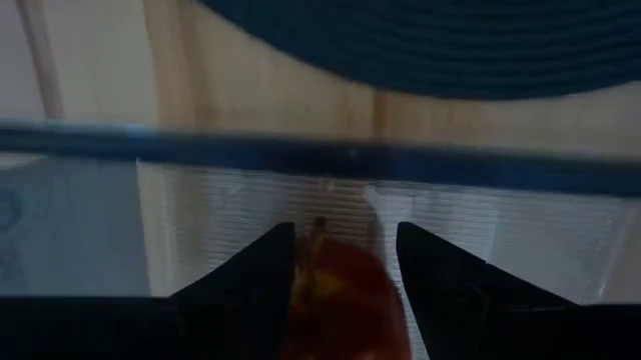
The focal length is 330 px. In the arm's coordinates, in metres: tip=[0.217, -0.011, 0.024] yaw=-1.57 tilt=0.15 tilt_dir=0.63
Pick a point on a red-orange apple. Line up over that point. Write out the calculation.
Red-orange apple: pixel (346, 301)
Spot straight below the gripper: (353, 204)
Error right in the picture ≈ -0.002 m
Error up in the picture ≈ -0.024 m
Picture right, in the arm's axes = (cos(yaw), sin(yaw)) = (cos(-1.57), sin(-1.57)) = (0.001, -1.000)
Picture up, in the arm's axes = (-sin(yaw), cos(yaw)) = (1.000, 0.001)
Move = error right × picture right + error up × picture up = -0.002 × (0.001, -1.000) + (-0.024) × (1.000, 0.001) = (-0.024, 0.002) m
Goal = tip + move = (0.217, -0.011) + (-0.024, 0.002) = (0.193, -0.009) m
Distance to move = √((-0.024)² + 0.002²) = 0.024 m
Lined up to begin with (within 0.02 m)? 0.024 ≥ 0.02, so no
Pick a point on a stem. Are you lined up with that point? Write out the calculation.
Stem: pixel (318, 228)
Spot straight below the gripper: (353, 204)
Error right in the picture ≈ -0.016 m
Error up in the picture ≈ -0.012 m
Picture right, in the arm's axes = (cos(yaw), sin(yaw)) = (cos(-1.57), sin(-1.57)) = (0.001, -1.000)
Picture up, in the arm's axes = (-sin(yaw), cos(yaw)) = (1.000, 0.001)
Move = error right × picture right + error up × picture up = -0.016 × (0.001, -1.000) + (-0.012) × (1.000, 0.001) = (-0.012, 0.016) m
Goal = tip + move = (0.217, -0.011) + (-0.012, 0.016) = (0.205, 0.005) m
Distance to move = √((-0.012)² + 0.016²) = 0.02000 m
Lined up (within 0.02 m)? 0.02000 ≥ 0.02, so no
